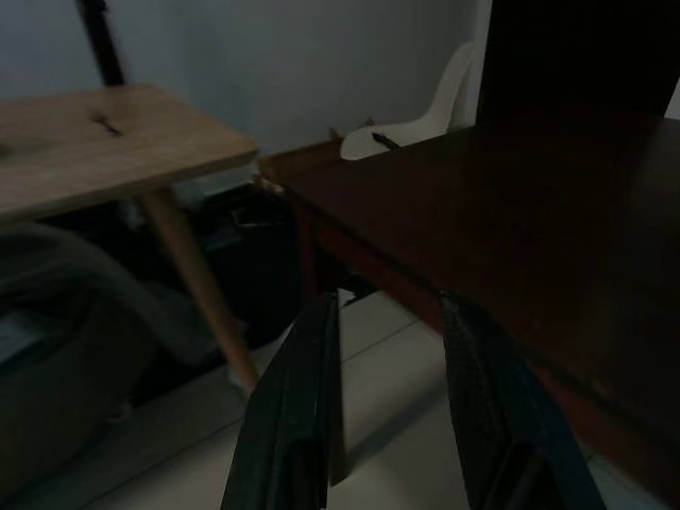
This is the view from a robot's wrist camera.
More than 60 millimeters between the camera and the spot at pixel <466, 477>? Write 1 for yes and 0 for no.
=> 1
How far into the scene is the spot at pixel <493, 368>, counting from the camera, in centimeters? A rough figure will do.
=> Approx. 8 centimeters
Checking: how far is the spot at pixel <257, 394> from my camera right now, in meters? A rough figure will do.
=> Approx. 0.07 meters
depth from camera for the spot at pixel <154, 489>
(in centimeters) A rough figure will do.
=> Approx. 86 centimeters
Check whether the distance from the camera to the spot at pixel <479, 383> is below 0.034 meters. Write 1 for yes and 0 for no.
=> 0
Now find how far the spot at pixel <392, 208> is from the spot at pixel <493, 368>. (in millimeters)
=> Approx. 376 millimeters
